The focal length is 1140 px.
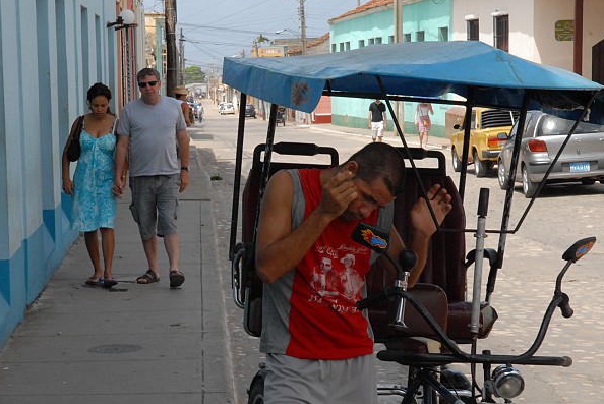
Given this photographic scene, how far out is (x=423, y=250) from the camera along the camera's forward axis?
4457mm

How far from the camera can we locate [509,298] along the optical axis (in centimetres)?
1019

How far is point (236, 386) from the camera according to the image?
7038 mm

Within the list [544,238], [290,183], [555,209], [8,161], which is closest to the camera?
[290,183]

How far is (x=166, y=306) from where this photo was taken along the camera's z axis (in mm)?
9244

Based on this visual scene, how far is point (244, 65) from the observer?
524 cm

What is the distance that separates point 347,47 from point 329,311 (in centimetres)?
5463

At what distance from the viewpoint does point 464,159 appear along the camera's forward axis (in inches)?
246

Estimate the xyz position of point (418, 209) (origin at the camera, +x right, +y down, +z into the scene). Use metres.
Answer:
(0.46, 0.03, 4.52)

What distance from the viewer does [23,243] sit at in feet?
28.7

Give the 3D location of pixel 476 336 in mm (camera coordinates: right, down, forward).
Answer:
(629, 484, 4109)

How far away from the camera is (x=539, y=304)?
989cm

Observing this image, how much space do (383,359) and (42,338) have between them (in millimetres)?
4521

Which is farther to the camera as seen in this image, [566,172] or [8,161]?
[566,172]

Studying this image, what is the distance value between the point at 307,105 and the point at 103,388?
3329 millimetres

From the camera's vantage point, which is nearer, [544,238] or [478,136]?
[544,238]

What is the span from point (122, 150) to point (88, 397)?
348 centimetres

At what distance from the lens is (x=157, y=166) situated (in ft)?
31.8

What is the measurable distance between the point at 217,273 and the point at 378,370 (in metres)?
3.48

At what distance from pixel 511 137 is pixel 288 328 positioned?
15.6 metres

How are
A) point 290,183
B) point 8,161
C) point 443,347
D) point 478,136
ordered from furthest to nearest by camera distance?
point 478,136 > point 8,161 > point 443,347 > point 290,183

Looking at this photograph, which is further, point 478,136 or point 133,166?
point 478,136

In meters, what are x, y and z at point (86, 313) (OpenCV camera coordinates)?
(-1.70, 0.88, 8.98)
